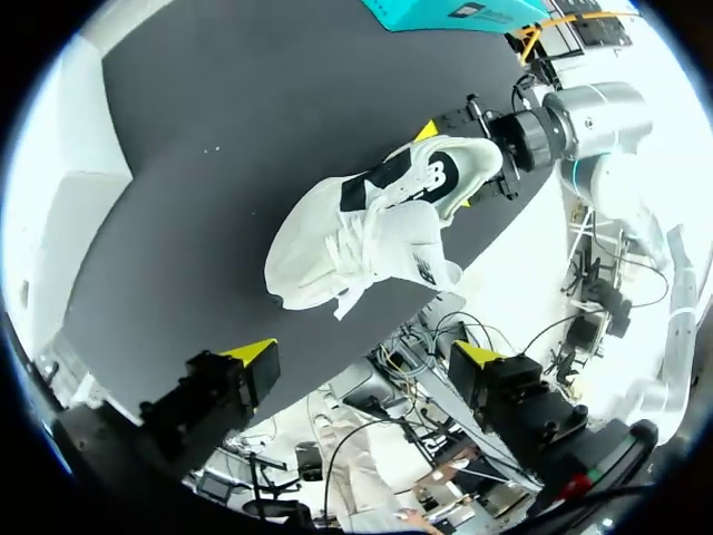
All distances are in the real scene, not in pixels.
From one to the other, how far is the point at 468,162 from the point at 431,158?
0.047m

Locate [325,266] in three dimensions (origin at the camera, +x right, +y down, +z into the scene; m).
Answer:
(-0.037, 0.007, 0.221)

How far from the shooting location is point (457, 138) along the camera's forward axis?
222mm

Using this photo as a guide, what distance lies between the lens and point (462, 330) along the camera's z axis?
101.1cm

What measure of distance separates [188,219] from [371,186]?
0.696ft

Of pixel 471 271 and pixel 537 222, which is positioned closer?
pixel 471 271

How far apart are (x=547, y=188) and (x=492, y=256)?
3.506 feet

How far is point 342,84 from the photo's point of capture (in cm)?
23.5

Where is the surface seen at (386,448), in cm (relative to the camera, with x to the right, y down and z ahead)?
(18.9, 168.8, 158.8)

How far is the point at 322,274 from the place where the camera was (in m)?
0.223

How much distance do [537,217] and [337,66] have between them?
7.074 ft

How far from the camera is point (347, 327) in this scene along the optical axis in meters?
0.322

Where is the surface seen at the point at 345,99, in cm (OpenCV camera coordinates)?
(-2.4, -20.0, 24.3)

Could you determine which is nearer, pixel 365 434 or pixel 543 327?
pixel 365 434

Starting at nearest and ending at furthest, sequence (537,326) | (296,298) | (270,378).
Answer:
(270,378)
(296,298)
(537,326)

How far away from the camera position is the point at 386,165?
224 millimetres

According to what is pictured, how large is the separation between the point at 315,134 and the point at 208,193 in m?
0.142

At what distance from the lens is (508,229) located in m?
1.533

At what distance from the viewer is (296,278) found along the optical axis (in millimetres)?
221

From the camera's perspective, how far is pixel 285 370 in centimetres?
30.5

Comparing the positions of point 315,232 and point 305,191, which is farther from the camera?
point 305,191

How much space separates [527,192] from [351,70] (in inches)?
16.66

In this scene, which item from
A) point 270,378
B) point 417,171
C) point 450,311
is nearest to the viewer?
point 270,378
